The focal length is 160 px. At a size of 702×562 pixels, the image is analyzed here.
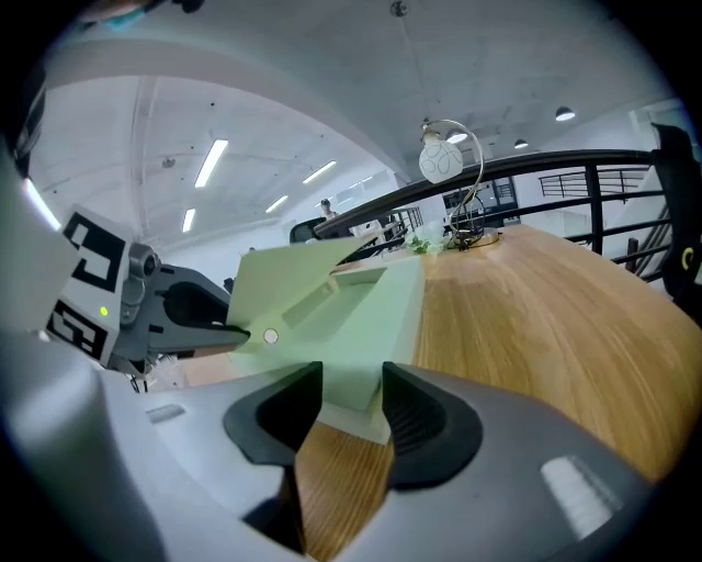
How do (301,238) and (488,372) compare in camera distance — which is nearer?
(488,372)

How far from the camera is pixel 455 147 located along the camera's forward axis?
35.3cm

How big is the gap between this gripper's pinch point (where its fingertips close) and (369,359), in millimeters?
34

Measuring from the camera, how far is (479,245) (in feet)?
1.333

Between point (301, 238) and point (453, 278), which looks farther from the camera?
point (301, 238)

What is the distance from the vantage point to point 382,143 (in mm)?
2748

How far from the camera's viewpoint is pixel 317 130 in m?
3.156

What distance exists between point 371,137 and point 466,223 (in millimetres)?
2675

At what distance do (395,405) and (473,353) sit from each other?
0.113 meters

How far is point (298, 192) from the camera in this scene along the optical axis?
18.006 ft

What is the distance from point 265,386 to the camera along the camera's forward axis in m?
0.067

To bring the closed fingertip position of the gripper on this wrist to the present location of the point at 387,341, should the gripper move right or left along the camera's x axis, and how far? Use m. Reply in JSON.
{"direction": "right", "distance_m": 0.040}

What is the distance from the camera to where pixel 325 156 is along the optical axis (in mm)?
4366

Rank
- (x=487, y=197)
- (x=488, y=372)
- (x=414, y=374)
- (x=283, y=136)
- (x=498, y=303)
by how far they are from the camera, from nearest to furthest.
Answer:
(x=414, y=374), (x=488, y=372), (x=498, y=303), (x=283, y=136), (x=487, y=197)

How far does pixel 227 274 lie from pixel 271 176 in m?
3.551

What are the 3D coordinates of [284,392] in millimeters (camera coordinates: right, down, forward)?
(-32, 55, 69)

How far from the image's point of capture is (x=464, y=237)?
17.36 inches

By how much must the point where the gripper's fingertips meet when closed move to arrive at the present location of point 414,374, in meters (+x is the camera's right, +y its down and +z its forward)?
(0.043, 0.001, -0.023)

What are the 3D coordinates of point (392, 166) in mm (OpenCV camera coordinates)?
(1067, -2910, 3682)

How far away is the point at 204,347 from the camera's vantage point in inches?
4.61

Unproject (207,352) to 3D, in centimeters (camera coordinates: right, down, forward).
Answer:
(-13.8, 7.1, 12.3)

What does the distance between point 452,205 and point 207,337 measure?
7.729 m

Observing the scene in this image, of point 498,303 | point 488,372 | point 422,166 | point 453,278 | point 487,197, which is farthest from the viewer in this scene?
point 487,197

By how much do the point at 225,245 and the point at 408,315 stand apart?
6.574m

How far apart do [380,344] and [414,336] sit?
0.066 metres

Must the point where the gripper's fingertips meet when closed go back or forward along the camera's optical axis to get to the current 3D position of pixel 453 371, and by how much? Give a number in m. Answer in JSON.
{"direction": "forward", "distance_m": 0.028}

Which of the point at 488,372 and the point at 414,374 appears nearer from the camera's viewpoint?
the point at 414,374
